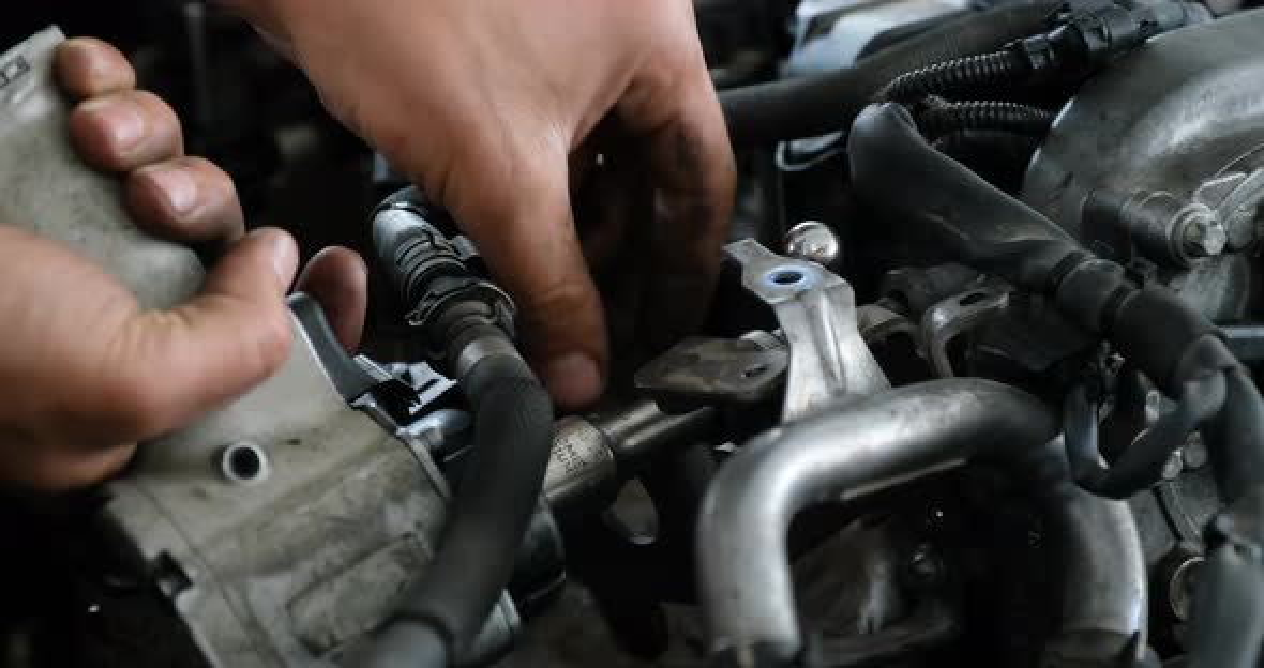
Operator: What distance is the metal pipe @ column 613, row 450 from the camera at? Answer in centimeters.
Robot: 61.8 cm
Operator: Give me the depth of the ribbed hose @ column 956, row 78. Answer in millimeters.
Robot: 698 mm
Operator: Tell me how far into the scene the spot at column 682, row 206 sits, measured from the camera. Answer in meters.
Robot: 0.736 m
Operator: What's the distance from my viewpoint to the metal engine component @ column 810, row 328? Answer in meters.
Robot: 0.592 m
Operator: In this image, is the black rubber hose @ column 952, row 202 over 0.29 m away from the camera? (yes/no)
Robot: yes
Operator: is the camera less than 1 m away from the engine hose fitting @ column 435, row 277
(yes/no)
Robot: yes
